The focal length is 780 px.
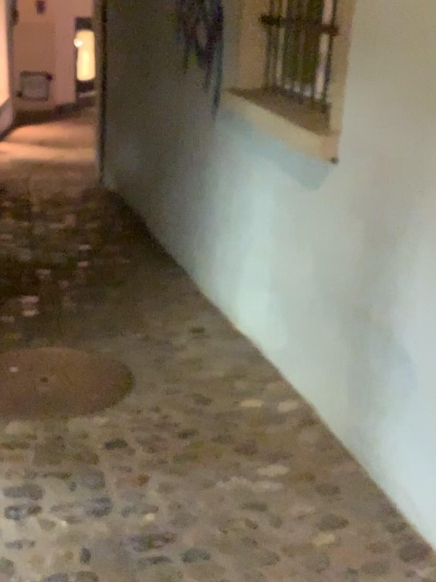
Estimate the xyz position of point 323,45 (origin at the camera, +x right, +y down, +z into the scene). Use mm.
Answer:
(396, -918, 2882)

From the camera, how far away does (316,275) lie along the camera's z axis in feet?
9.65

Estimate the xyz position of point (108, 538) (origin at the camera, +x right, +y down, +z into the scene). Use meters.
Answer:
(-0.30, 0.68, 2.17)

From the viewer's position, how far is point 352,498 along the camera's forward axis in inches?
92.4

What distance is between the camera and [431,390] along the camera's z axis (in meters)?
2.13

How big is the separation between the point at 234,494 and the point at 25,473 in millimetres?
655

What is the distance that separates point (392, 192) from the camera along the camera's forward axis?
7.60 feet

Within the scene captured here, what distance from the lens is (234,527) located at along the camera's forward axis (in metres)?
2.23

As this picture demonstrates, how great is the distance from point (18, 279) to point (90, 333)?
2.94ft

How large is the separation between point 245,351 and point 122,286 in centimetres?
110

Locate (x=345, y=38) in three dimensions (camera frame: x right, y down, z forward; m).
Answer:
(0.42, -0.84, 2.55)

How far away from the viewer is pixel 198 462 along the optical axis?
2.57m

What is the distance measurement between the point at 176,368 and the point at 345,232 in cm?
103

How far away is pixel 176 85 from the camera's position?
489 centimetres

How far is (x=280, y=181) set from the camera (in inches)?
131

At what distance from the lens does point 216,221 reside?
4.22 meters
